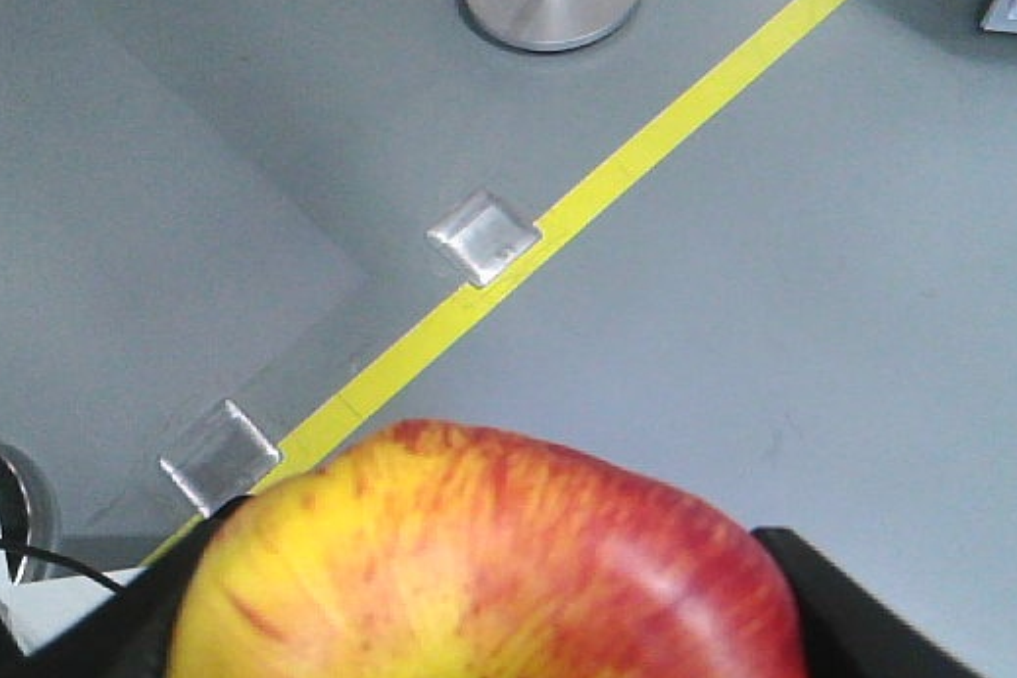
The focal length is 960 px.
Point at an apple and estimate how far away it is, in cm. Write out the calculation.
Pixel: (465, 639)
Edge pixels: (173, 637), (798, 637)
Span in pixels = 798 - 173 = 625 px
True span ~ 6.2 cm
Distance = focal length * true span / span in pixels = 960 * 6.2 / 625 = 9.5 cm
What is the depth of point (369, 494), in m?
0.099
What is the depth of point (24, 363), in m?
1.290
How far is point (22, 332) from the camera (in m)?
1.311
